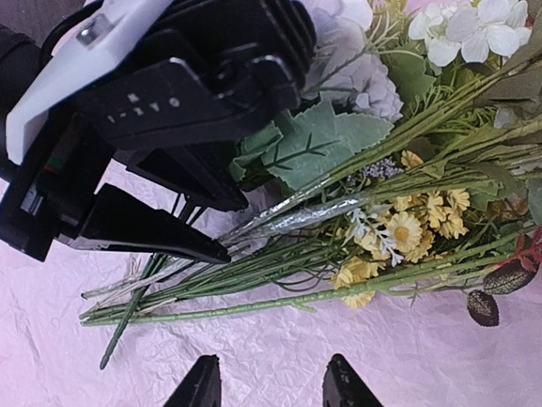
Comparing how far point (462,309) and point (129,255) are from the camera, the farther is point (129,255).
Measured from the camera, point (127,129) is 2.5 inches away.
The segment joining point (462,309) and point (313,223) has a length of 4.9 inches.
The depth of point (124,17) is 1.8 inches.
